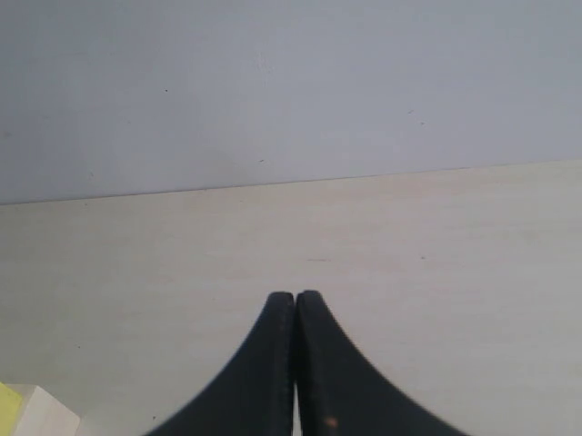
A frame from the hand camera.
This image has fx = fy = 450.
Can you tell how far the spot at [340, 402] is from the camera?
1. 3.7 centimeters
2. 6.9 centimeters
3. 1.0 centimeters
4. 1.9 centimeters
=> 2
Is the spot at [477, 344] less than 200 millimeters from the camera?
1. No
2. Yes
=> 1
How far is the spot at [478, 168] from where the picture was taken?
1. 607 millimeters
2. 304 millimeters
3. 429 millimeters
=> 1
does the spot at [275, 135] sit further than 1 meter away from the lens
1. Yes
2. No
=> 2
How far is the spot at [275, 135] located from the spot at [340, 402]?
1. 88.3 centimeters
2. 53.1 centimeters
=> 2
